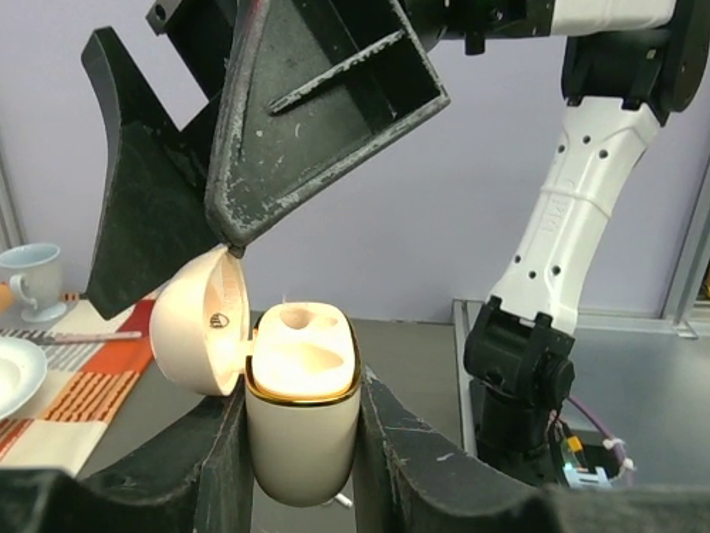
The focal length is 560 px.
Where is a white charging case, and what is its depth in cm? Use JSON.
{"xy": [300, 364], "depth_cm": 11.0}
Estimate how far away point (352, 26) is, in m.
0.159
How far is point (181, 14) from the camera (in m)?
0.217
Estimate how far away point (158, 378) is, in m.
0.677
